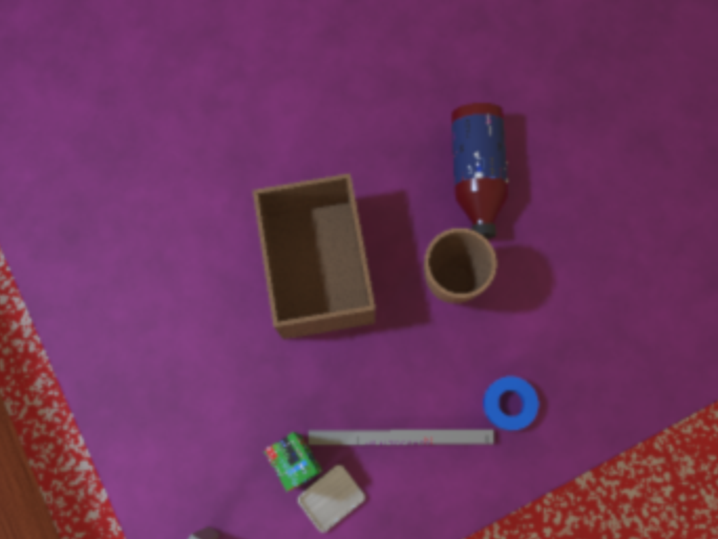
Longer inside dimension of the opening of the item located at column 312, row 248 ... 0.15 m
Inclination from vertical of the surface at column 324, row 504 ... 90°
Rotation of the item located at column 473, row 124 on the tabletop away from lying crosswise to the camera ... 89°
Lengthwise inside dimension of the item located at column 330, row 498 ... 0.06 m
